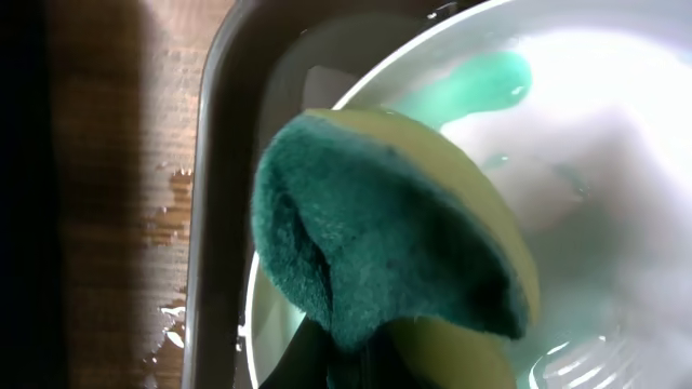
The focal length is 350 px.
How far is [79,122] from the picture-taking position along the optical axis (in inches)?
4.19

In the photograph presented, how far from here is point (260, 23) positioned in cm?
9.9

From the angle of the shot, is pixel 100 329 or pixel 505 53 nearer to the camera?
pixel 505 53

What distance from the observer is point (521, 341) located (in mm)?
120

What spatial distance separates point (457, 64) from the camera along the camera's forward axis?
0.317 ft

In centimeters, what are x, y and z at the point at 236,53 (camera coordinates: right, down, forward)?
(-3.1, -4.0, 9.9)

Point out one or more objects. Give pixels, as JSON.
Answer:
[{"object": "green sponge", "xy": [378, 238]}]

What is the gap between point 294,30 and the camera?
0.100 metres

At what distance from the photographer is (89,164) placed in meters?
0.109

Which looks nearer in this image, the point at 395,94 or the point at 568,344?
the point at 395,94

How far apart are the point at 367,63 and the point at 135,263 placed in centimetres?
9.8

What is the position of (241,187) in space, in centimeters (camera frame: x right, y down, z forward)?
(-3.2, -0.2, 10.7)

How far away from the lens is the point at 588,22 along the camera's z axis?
95 mm

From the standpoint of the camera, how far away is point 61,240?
112mm

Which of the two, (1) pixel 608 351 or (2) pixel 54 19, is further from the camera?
(1) pixel 608 351

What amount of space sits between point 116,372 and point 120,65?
0.104 meters

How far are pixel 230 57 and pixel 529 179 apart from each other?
96mm

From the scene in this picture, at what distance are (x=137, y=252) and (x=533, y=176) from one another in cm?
12.9
